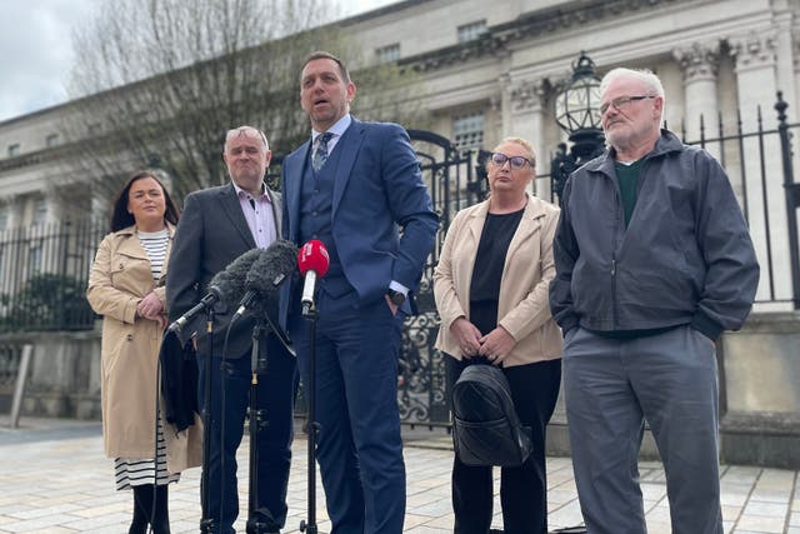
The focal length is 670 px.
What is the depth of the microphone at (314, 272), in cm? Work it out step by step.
Opposite edges: (308, 241), (314, 314)
Actual span parallel to the image plane ≈ 30.1 cm
Span in pixels = √((314 − 308)² + (314 − 241)²) = 73 px
Depth = focal length × actual span ÷ span in pixels = 670 × 30.1 ÷ 73 = 276.3 cm
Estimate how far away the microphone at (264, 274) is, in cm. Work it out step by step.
Opposite edges: (295, 245), (239, 314)
Actual span parallel to the image plane ≈ 37.9 cm
Span in pixels = √((295 − 239)² + (314 − 245)²) = 89 px
Depth = focal length × actual span ÷ span in pixels = 670 × 37.9 ÷ 89 = 285.3 cm
